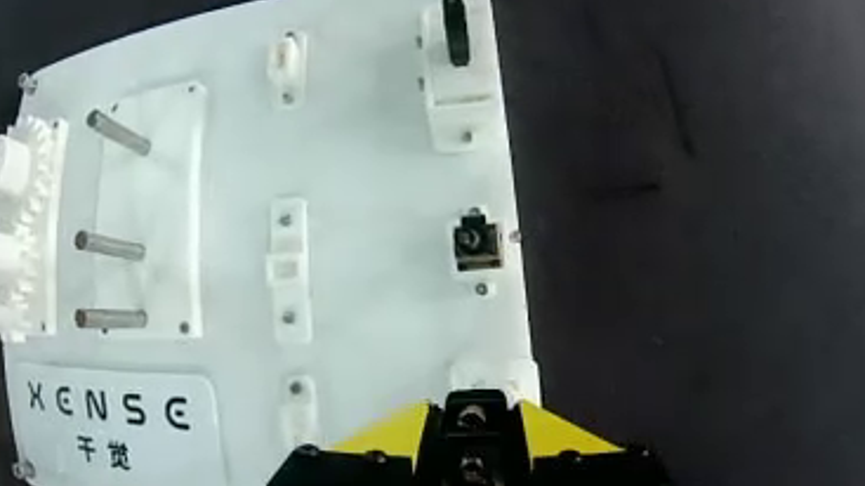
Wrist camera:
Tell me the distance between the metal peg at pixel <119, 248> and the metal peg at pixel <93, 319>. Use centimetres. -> approximately 3.5cm
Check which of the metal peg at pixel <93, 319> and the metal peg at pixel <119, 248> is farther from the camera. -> the metal peg at pixel <119, 248>
